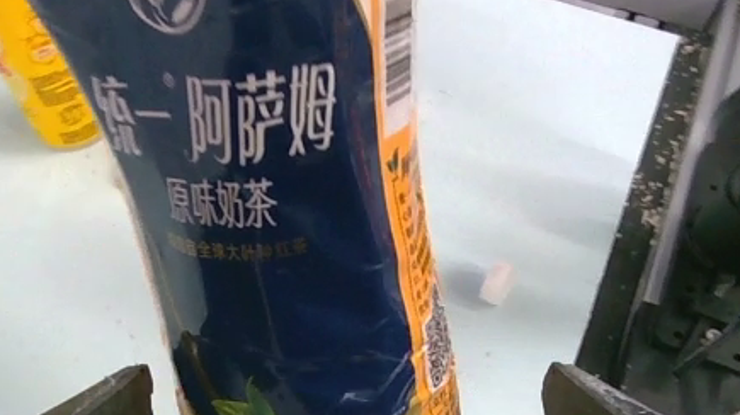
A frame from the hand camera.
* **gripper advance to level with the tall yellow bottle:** 349 mm
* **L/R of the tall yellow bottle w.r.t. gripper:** left
